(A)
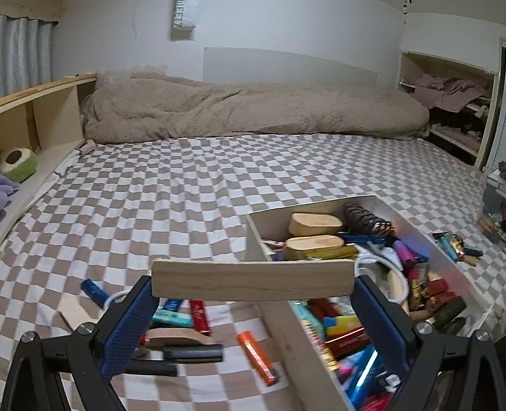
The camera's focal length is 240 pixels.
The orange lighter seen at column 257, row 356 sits 25.5 cm from the camera.
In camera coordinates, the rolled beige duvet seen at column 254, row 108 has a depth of 102.2 cm.
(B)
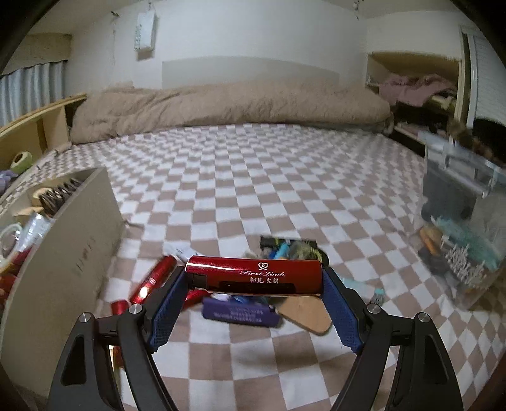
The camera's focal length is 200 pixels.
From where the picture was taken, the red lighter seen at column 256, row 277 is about 10.1 cm away.
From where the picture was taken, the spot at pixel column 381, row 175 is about 48.0 cm away.
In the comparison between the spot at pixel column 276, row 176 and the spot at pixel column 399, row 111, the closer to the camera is the spot at pixel column 276, row 176.
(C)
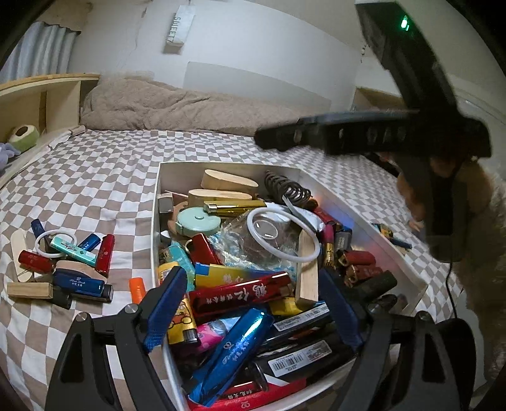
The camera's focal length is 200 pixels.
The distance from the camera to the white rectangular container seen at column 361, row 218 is 24.9 cm.
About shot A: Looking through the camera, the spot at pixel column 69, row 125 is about 74.8 cm away.
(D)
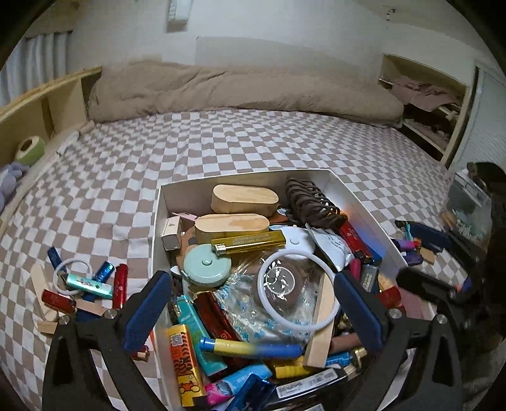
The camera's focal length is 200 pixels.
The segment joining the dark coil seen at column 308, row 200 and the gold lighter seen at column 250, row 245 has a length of 9.1 cm.
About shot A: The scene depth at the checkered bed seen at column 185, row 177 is 66.3 cm.
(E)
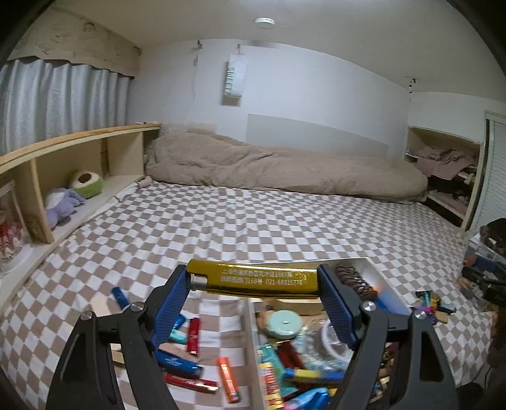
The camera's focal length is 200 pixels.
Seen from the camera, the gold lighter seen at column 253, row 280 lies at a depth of 10.1 cm.
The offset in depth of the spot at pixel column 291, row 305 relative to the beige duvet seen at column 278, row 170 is -76.4 cm.
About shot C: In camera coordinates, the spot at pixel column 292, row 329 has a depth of 12.2 cm.
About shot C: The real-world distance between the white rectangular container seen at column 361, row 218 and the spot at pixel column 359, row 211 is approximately 33.7 cm.
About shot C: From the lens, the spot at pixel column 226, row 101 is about 96.3 cm away.
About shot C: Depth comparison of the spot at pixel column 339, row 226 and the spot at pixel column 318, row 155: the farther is the spot at pixel column 318, row 155.
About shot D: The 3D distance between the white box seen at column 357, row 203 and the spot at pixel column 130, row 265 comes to 35.8 cm.
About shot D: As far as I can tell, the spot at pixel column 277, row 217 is 27.0 cm from the camera.
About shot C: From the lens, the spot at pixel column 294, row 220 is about 22.9 cm away.
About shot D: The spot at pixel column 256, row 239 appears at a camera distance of 20.6 cm.
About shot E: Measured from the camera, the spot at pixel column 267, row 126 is 118.8 cm away.
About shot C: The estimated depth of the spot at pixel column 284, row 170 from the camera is 35.6 cm.
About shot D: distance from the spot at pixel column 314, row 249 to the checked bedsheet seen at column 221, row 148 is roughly 42.7 cm
